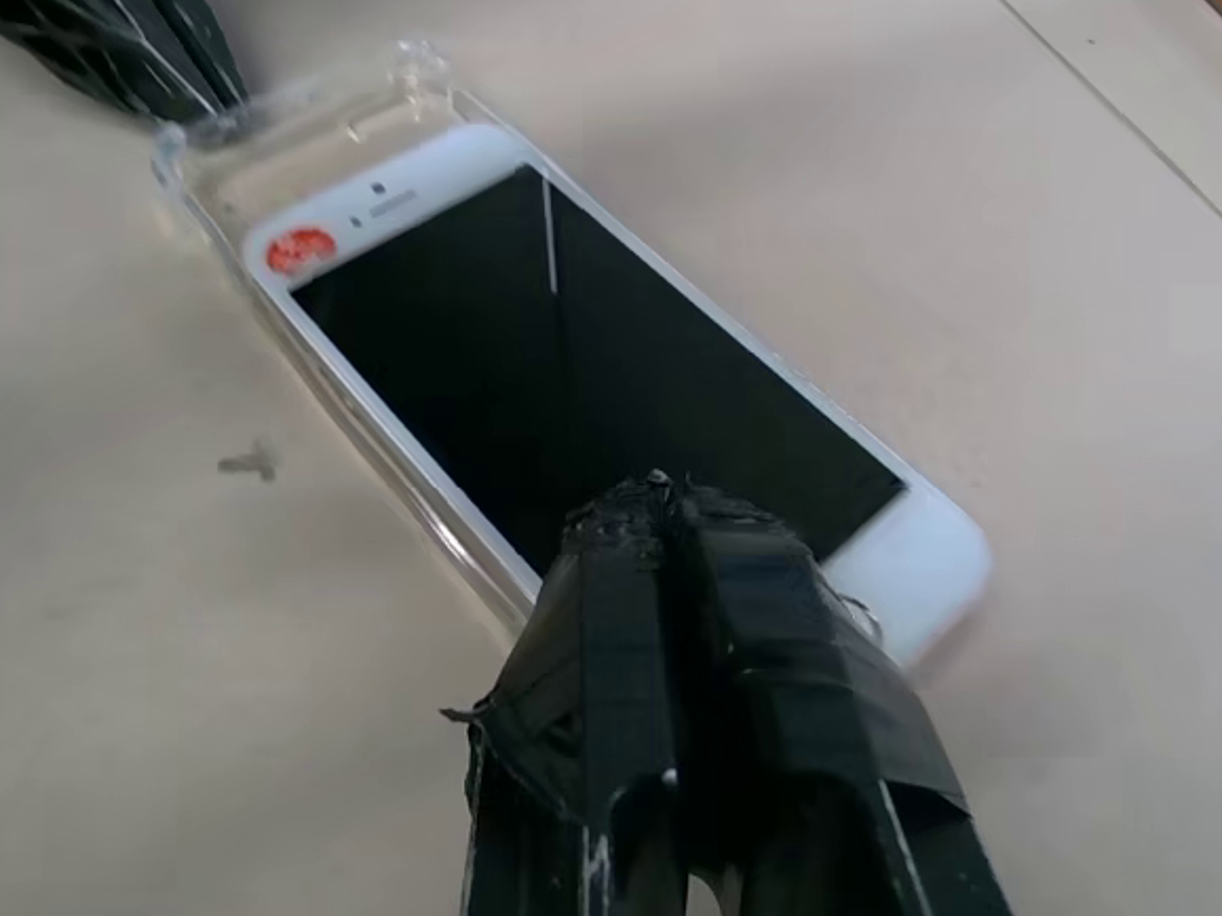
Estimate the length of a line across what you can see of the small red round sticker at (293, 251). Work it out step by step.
True size: about 1.1 cm
Opposite edges: (269, 263), (330, 234)
Size in the image = sqrt((330 - 269)^2 + (263 - 234)^2) = 68 px
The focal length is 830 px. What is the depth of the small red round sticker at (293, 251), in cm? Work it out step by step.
Depth = focal length * true size / size in the image = 830 * 1.1 / 68 = 13.4 cm
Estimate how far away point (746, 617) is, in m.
0.07
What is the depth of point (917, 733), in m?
0.06
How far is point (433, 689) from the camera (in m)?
0.11
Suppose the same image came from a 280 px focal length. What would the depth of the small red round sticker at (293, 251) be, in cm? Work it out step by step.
Depth = focal length * true size / size in the image = 280 * 1.1 / 68 = 4.5 cm
